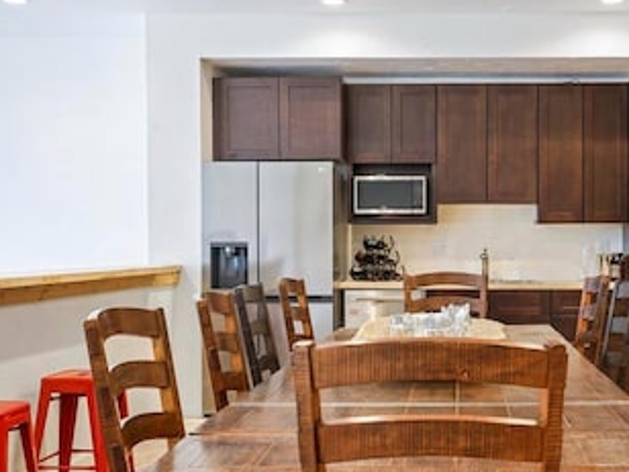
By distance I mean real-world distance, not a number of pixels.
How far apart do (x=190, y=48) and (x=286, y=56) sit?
64 cm

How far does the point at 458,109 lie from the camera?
20.4ft

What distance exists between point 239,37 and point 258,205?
112 cm

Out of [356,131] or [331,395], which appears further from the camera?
[356,131]

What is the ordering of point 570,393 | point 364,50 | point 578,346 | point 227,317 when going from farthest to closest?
point 364,50 → point 578,346 → point 227,317 → point 570,393

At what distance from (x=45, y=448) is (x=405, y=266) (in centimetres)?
309

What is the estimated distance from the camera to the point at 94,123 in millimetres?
6621

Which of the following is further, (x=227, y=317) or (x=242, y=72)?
(x=242, y=72)

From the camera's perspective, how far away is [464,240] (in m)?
6.59

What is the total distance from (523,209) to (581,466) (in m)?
5.19

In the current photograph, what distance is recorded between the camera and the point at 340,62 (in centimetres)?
592

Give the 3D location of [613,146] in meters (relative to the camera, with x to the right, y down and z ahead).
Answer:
(2.16, -0.66, 5.99)

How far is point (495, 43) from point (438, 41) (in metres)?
0.38

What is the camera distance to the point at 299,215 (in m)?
5.83

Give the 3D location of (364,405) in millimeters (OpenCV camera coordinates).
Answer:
(129, 435, 2187)

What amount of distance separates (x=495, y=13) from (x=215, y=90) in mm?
2003

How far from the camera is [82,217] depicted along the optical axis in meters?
6.60

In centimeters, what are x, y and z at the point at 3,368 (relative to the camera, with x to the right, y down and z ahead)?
(-134, 59, 397)

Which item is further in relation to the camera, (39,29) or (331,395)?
(39,29)

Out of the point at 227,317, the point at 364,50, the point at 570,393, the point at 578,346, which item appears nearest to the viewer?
the point at 570,393

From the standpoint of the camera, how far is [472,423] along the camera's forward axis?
4.16 ft

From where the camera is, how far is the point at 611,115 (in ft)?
19.7

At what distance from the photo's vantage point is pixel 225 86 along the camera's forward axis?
6.19 metres
